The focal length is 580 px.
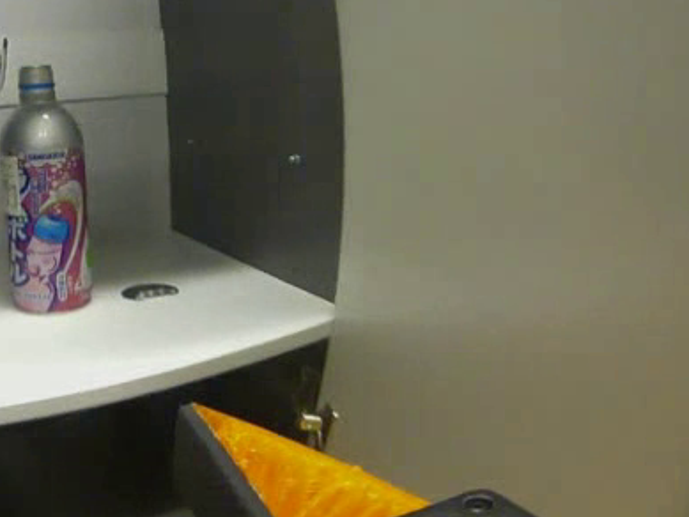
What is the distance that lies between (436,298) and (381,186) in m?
0.082

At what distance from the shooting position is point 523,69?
26.4 cm

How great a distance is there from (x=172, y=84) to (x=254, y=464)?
48.0 centimetres

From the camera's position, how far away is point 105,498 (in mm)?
416

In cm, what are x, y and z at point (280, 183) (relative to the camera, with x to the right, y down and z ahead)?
(-4.8, -6.3, 42.3)

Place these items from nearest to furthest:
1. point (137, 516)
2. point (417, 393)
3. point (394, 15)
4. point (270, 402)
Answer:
point (394, 15) → point (417, 393) → point (137, 516) → point (270, 402)

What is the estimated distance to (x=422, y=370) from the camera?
0.347 metres

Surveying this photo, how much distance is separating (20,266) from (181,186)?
23.0 cm

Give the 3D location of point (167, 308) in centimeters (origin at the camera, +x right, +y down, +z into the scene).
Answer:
(-12.2, 4.1, 38.2)

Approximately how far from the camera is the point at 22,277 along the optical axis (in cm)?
34.1

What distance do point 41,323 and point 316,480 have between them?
289 millimetres

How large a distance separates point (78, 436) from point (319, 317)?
0.284 metres

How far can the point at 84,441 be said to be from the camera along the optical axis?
47.6cm

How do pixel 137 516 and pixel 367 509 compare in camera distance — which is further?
pixel 137 516

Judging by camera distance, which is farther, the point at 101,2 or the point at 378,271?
the point at 101,2

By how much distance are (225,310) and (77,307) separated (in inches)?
4.16

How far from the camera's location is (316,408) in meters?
0.432

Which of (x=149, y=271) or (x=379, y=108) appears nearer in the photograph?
(x=379, y=108)

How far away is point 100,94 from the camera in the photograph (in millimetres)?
471

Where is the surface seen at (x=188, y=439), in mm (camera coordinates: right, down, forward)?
(-37, 56, 143)

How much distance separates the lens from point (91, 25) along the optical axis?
17.62 inches

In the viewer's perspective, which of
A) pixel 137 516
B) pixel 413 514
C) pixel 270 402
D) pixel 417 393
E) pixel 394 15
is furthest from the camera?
pixel 270 402

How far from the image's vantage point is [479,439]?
320 millimetres
